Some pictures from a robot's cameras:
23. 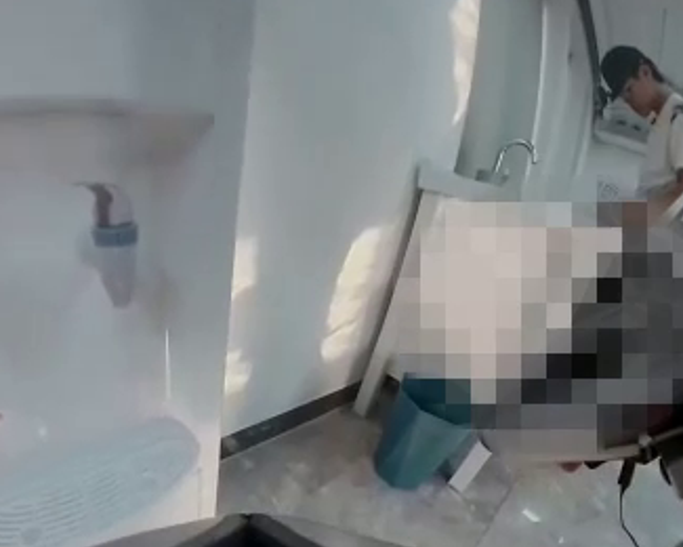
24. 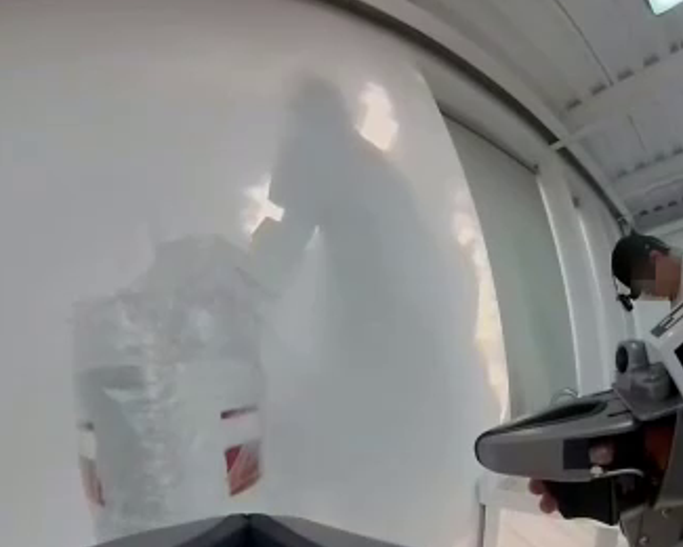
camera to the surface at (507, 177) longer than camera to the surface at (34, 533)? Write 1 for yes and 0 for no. 1
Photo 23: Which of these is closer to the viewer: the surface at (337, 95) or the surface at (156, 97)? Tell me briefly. It looks like the surface at (156, 97) is nearer.
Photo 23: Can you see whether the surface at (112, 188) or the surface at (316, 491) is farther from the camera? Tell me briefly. Farther: the surface at (316, 491)
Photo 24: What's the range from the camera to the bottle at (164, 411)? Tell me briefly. The depth is 26.4 centimeters.
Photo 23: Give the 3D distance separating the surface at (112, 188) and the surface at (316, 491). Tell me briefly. That's roughly 83.0 centimeters.
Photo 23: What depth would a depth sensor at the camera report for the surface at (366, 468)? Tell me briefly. I'd estimate 83.6 centimeters.
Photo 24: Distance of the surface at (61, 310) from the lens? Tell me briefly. The depth is 41.3 centimeters.
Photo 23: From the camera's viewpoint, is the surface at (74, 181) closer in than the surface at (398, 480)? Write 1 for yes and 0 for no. 1
